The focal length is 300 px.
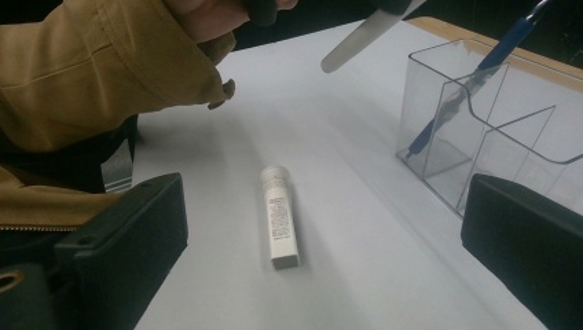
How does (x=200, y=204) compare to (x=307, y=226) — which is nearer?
(x=307, y=226)

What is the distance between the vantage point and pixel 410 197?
25.7 cm

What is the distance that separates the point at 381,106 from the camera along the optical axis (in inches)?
14.49

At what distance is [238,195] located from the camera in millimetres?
280

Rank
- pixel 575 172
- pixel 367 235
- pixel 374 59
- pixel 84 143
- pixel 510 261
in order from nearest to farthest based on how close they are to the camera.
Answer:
pixel 510 261
pixel 575 172
pixel 367 235
pixel 84 143
pixel 374 59

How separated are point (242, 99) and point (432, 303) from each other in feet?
1.083

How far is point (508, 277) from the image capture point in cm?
7.5

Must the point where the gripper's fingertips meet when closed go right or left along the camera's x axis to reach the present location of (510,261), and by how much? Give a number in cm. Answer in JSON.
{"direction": "right", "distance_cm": 4.6}

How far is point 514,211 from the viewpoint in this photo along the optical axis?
72mm

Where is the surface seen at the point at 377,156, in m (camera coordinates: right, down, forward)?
(0.087, -0.009, 0.302)

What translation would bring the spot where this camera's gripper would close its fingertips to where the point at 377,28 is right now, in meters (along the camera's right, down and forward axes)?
(0.046, -0.094, 0.078)

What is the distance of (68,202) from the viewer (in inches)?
12.00

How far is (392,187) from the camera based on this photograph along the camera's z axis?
268 millimetres

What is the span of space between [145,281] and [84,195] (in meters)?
0.313

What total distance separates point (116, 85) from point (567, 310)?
31.3 centimetres

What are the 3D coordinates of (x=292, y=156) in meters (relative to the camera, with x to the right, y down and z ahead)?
(0.001, -0.009, 0.315)

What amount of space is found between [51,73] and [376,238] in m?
0.311

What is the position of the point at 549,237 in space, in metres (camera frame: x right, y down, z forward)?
(0.056, 0.016, 0.065)

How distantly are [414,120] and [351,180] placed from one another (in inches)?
3.01

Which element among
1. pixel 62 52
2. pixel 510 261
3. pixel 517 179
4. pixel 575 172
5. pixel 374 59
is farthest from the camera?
pixel 374 59

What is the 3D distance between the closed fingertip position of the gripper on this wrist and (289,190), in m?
0.144

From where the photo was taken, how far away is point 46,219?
0.288 metres

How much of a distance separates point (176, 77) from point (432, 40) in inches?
17.06

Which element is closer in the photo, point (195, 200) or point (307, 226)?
point (307, 226)

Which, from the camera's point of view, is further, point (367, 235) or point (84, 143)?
point (84, 143)

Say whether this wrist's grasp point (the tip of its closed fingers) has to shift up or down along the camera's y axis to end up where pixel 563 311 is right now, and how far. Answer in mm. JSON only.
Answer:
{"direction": "down", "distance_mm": 25}

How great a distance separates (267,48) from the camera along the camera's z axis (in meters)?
0.549
